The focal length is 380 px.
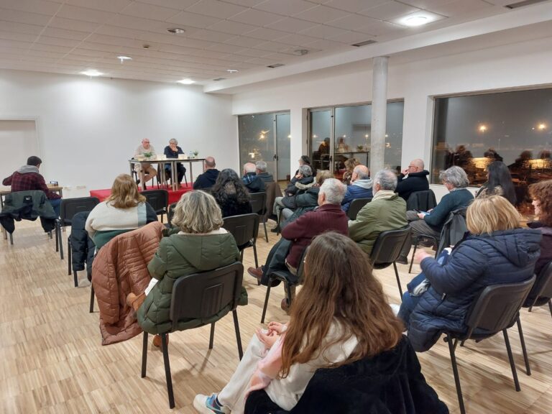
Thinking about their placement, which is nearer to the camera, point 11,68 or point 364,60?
point 364,60

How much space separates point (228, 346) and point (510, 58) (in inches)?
229

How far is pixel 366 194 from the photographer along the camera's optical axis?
4.51 metres

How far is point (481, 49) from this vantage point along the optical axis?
596 centimetres

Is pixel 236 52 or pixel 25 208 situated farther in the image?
pixel 236 52

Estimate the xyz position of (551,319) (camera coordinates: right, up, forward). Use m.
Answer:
(2.39, -0.97, 3.25)

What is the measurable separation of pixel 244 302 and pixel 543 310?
9.35ft

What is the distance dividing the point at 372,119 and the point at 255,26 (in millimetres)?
2643

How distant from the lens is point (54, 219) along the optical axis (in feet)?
17.7

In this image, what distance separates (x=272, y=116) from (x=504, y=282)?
942cm

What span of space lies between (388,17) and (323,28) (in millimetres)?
912

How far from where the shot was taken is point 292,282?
114 inches

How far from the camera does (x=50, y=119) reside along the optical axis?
28.9ft

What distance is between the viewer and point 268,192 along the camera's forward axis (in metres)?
5.87

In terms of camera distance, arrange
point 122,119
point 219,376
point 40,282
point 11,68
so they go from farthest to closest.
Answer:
point 122,119 > point 11,68 > point 40,282 > point 219,376

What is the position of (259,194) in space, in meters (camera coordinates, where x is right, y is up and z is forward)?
(-0.22, 0.17, 5.21)

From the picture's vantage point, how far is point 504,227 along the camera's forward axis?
2.02 m

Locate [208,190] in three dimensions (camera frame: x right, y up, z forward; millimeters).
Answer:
(-829, 199, 4629)

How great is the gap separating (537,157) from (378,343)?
6.01 metres

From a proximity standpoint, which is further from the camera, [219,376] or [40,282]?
[40,282]

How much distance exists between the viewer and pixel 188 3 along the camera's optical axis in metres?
4.32

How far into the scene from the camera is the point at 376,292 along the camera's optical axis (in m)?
1.26

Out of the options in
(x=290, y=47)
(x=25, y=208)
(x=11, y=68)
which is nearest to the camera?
(x=25, y=208)
